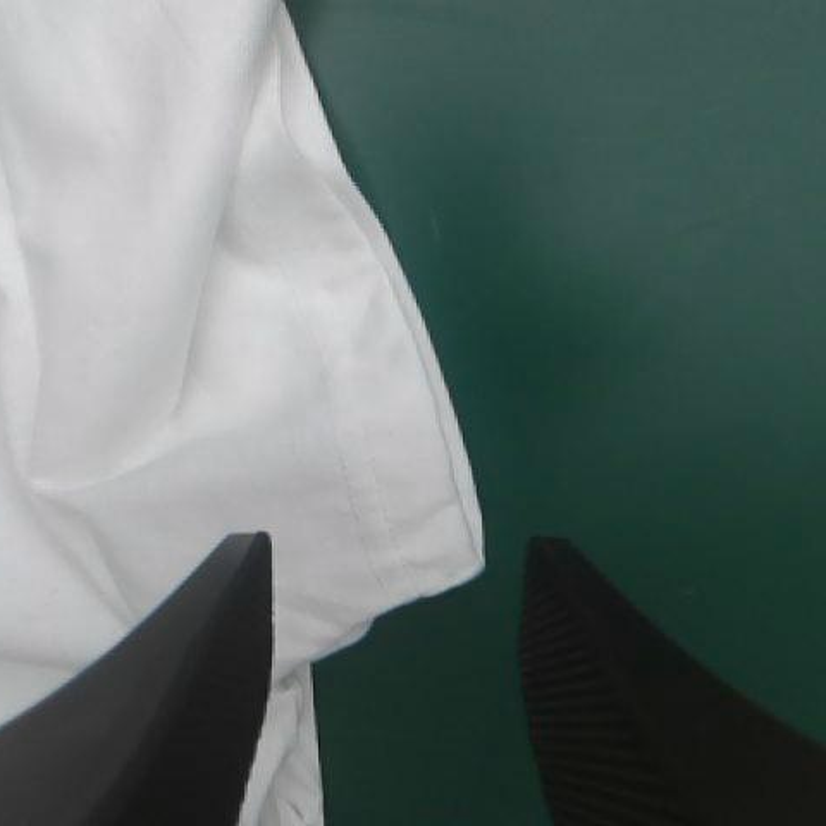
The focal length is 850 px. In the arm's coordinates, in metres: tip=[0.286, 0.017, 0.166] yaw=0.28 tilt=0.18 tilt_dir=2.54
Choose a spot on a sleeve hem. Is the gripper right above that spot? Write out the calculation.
Sleeve hem: pixel (406, 446)
Where the gripper would land: (426, 461)
Error right in the picture ≈ -0.005 m
Error up in the picture ≈ 0.002 m
Picture right, in the arm's axes = (cos(yaw), sin(yaw)) = (cos(0.28), sin(0.28)) = (0.961, 0.276)
Picture up, in the arm's axes = (-sin(yaw), cos(yaw)) = (-0.276, 0.961)
Move = error right * picture right + error up * picture up = -0.005 * (0.961, 0.276) + 0.002 * (-0.276, 0.961) = (-0.005, 0.001) m
Target = tip + move = (0.286, 0.017) + (-0.005, 0.001) = (0.281, 0.018) m
Length of the move = sqrt((-0.005)^2 + 0.001^2) = 0.005 m
Lined up (within 0.02 m)? 0.005 < 0.02, so yes
